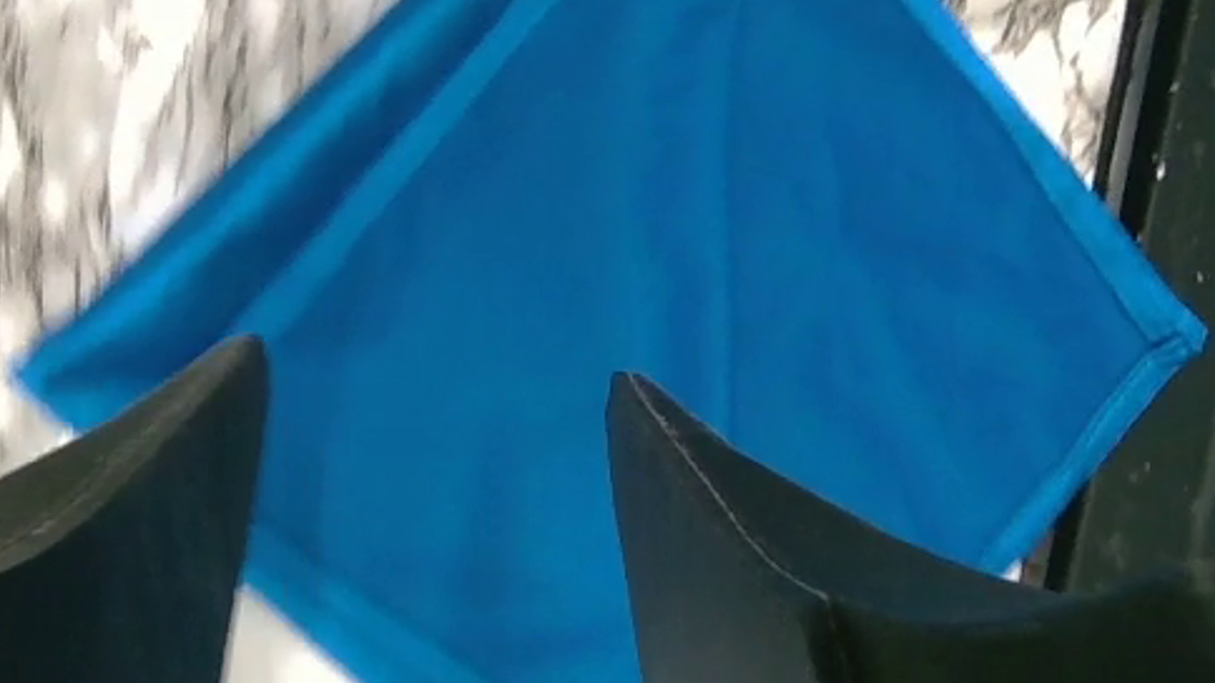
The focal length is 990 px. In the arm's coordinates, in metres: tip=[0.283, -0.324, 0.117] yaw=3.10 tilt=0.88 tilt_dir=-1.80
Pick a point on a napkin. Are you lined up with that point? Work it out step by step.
Napkin: at (741, 237)
Spot straight below the gripper: (361, 343)
Gap right in the picture: about 0.103 m
Gap up in the picture: about 0.026 m
Picture right, in the arm's axes = (cos(yaw), sin(yaw)) = (cos(3.10), sin(3.10)) = (-0.999, 0.042)
Picture up, in the arm's axes = (-sin(yaw), cos(yaw)) = (-0.042, -0.999)
Move = gap right * picture right + gap up * picture up = 0.103 * (-0.999, 0.042) + 0.026 * (-0.042, -0.999) = (-0.104, -0.022) m
New position = tip + move = (0.283, -0.324) + (-0.104, -0.022) = (0.179, -0.346) m
Distance to move = sqrt((-0.104)^2 + (-0.022)^2) = 0.106 m
Lined up (within 0.02 m)? 0.106 >= 0.02, so no
